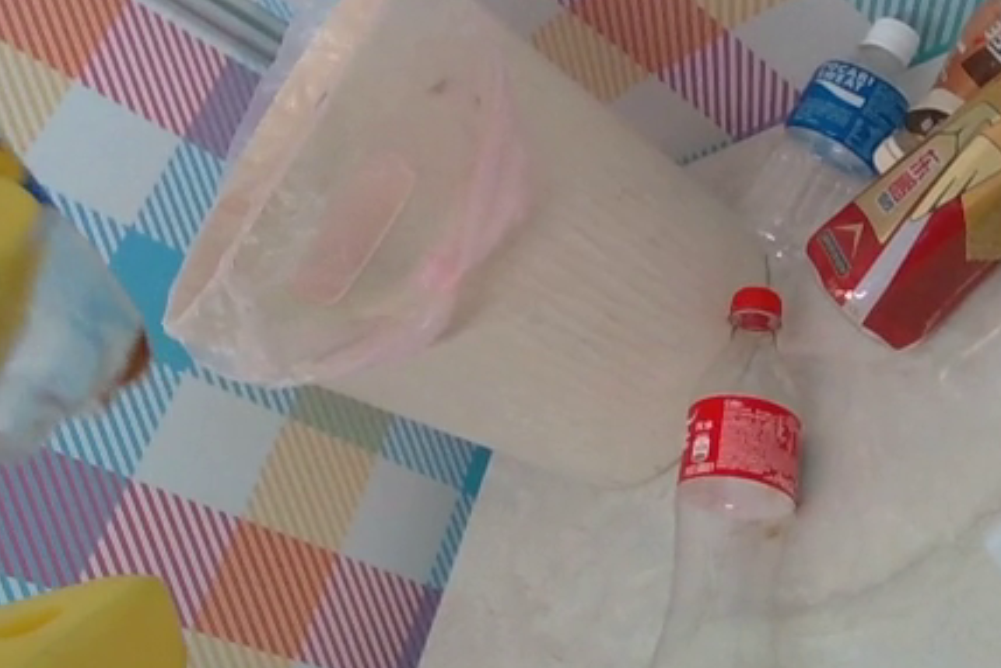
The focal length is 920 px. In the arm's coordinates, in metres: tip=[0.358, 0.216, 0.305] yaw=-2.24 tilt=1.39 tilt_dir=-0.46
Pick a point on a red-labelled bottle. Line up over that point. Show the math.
Red-labelled bottle: at (736, 456)
Spot straight below the gripper: below the picture
Gap right in the picture ~ -0.183 m
Gap up in the picture ~ 0.236 m
Picture right, in the arm's axes = (cos(yaw), sin(yaw)) = (cos(-2.24), sin(-2.24)) = (-0.620, -0.784)
Picture up, in the arm's axes = (-sin(yaw), cos(yaw)) = (0.784, -0.620)
Move = gap right * picture right + gap up * picture up = -0.183 * (-0.620, -0.784) + 0.236 * (0.784, -0.620) = (0.298, -0.003) m
Target = tip + move = (0.358, 0.216) + (0.298, -0.003) = (0.656, 0.213) m
Distance to move = sqrt(0.298**2 + (-0.003)**2) = 0.298 m
Lined up before the move (within 0.02 m)? 0.298 >= 0.02, so no
